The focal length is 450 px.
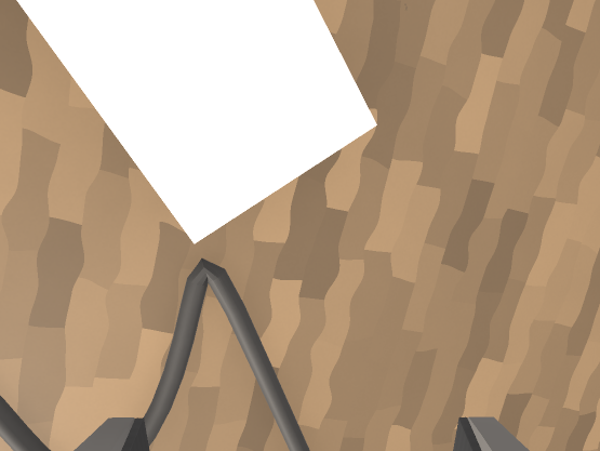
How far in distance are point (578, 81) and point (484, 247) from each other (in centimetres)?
6.0

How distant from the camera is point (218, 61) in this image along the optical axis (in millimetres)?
92

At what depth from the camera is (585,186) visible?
5.98 inches

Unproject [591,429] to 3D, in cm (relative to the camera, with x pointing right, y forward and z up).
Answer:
(11.7, 17.9, -8.2)

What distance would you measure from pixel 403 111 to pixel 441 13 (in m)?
0.029

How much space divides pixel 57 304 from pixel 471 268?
0.124 meters

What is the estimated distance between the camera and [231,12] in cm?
9.1

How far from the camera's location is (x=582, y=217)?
0.154 meters

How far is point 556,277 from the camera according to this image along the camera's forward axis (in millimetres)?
157

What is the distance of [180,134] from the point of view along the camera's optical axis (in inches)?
3.68

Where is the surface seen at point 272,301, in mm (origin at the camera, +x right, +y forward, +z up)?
(-8, 134, -23)

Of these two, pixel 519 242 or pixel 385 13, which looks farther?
pixel 519 242

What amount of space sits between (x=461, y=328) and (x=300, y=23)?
0.111 metres

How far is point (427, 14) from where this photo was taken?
0.412 ft

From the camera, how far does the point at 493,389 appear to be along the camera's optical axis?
0.532 ft

